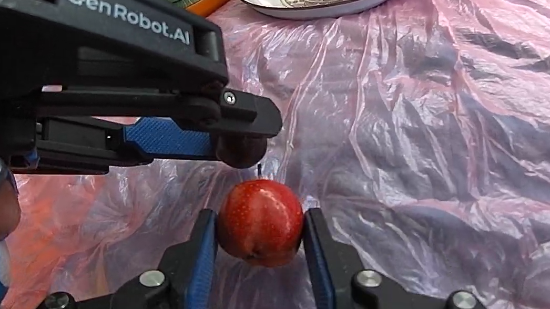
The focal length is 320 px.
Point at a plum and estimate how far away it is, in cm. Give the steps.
Location: (238, 152)
Endpoints: (215, 150), (265, 153)
Size in the image = sqrt((265 - 215)^2 + (153 - 150)^2) = 50 px
Physical size: about 2.3 cm
Distance = focal length * physical size / size in the image = 320 * 2.3 / 50 = 14.7 cm
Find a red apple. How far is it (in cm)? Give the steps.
Location: (258, 222)
Endpoints: (221, 206), (301, 238)
Size in the image = sqrt((301 - 221)^2 + (238 - 206)^2) = 86 px
Physical size: about 3.0 cm
Distance = focal length * physical size / size in the image = 320 * 3.0 / 86 = 11.2 cm
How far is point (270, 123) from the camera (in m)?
0.141
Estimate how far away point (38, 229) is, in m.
0.184
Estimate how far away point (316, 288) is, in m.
0.089
